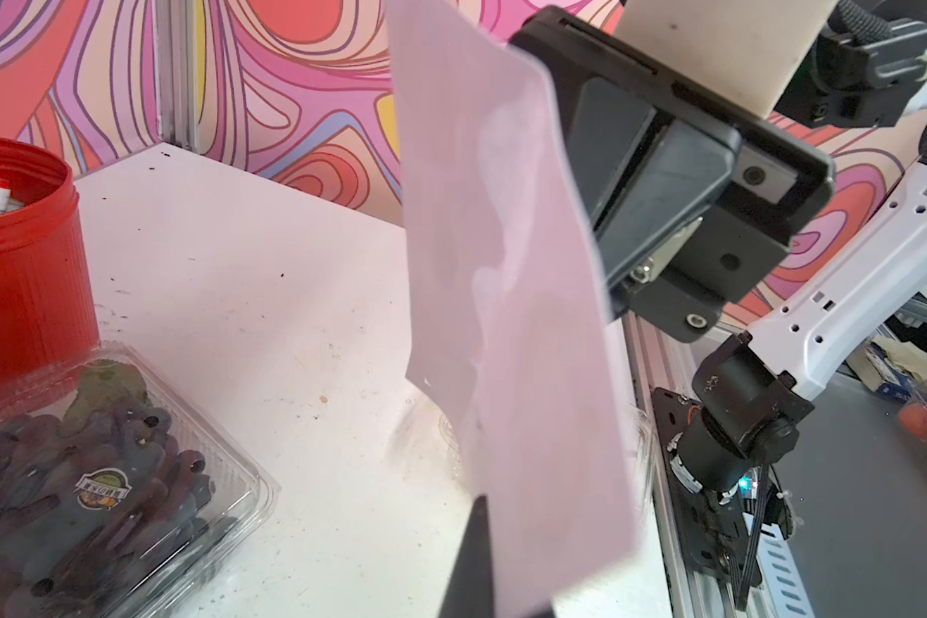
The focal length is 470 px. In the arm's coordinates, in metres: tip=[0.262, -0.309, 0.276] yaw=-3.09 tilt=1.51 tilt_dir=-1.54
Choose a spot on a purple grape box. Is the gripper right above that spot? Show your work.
Purple grape box: pixel (55, 500)
Going straight down, the gripper lands: below the picture
Gap right in the picture ≈ -0.181 m
Gap up in the picture ≈ 0.098 m
Picture right, in the arm's axes = (cos(yaw), sin(yaw)) = (cos(-3.09), sin(-3.09)) = (-0.999, -0.052)
Picture up, in the arm's axes = (-sin(yaw), cos(yaw)) = (0.052, -0.999)
Move = gap right × picture right + gap up × picture up = -0.181 × (-0.999, -0.052) + 0.098 × (0.052, -0.999) = (0.186, -0.088) m
New position = tip + move = (0.262, -0.309) + (0.186, -0.088) = (0.448, -0.397) m
Distance to move = √(0.186² + (-0.088)²) = 0.206 m
Lined up (within 0.02 m)? 0.206 ≥ 0.02, so no
